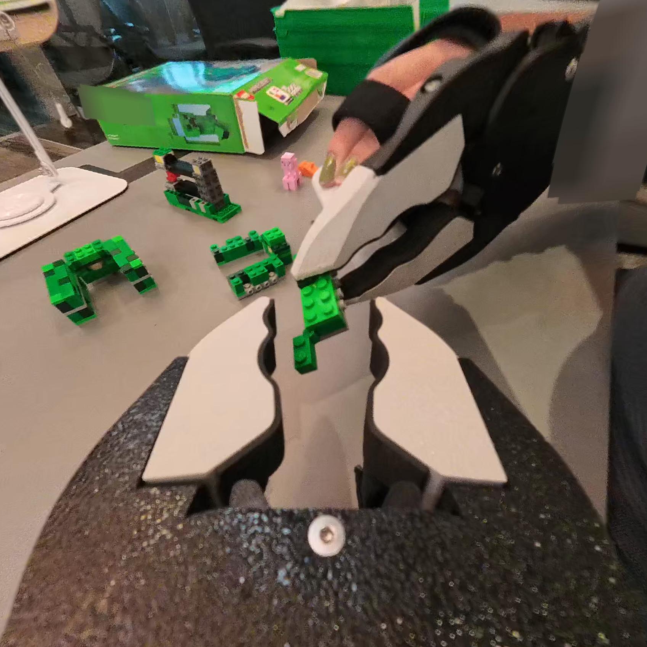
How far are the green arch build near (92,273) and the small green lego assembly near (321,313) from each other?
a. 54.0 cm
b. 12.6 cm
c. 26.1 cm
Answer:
c. 26.1 cm
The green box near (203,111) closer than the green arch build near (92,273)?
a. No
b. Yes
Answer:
a. No
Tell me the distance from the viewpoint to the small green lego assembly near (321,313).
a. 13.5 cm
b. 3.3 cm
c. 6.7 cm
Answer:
a. 13.5 cm
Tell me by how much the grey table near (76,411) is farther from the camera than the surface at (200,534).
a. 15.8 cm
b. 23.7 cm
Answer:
a. 15.8 cm
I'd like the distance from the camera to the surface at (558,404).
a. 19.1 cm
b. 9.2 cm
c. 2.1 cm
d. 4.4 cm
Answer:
a. 19.1 cm
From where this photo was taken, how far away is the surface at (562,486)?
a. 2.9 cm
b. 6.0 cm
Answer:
b. 6.0 cm
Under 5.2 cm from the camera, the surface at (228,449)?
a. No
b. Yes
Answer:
a. No
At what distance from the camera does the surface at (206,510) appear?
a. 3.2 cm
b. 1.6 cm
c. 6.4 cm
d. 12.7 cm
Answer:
c. 6.4 cm
